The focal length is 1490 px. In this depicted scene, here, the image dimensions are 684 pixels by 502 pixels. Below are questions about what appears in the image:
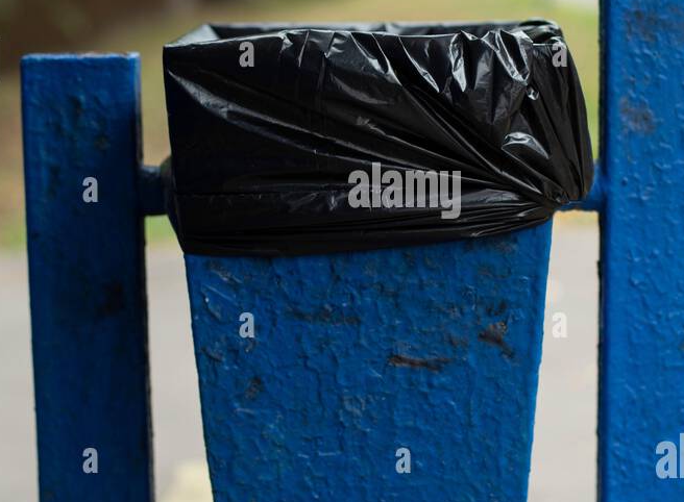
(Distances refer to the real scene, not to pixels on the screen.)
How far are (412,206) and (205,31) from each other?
2.15 feet

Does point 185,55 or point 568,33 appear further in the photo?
point 568,33

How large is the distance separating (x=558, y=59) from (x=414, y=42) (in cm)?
26

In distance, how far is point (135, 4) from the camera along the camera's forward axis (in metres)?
22.6

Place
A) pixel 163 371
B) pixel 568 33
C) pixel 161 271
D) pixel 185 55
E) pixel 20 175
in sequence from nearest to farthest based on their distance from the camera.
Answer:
pixel 185 55
pixel 163 371
pixel 161 271
pixel 20 175
pixel 568 33

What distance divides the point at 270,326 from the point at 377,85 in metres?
0.46

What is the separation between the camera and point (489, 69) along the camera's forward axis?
256 cm

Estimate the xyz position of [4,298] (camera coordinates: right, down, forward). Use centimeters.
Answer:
(-180, 25, 809)

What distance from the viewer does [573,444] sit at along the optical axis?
209 inches

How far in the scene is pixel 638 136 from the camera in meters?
2.76

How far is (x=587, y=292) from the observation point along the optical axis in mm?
7573

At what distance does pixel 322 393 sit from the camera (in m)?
2.66

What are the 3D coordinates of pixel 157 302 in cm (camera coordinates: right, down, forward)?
(-95, 27, 781)

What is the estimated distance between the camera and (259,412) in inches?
105

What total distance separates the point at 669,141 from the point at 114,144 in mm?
1053

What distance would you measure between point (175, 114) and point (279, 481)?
0.68 metres

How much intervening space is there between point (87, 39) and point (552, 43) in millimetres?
17325

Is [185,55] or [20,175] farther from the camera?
[20,175]

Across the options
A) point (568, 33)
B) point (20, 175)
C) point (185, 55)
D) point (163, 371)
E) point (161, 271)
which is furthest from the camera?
point (568, 33)

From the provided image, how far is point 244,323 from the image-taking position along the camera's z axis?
103 inches

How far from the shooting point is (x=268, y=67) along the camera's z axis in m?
2.54

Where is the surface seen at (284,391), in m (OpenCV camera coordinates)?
(-0.10, 0.25, 2.65)

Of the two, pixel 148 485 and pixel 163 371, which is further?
pixel 163 371
